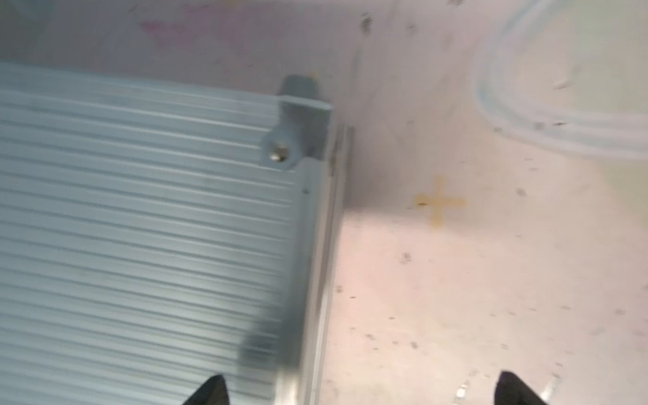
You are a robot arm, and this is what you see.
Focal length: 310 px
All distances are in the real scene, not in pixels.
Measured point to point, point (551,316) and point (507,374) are 0.082 m apart.
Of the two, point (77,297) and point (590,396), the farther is point (590,396).
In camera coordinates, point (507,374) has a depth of 0.086 m.
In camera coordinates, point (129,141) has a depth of 0.113 m.
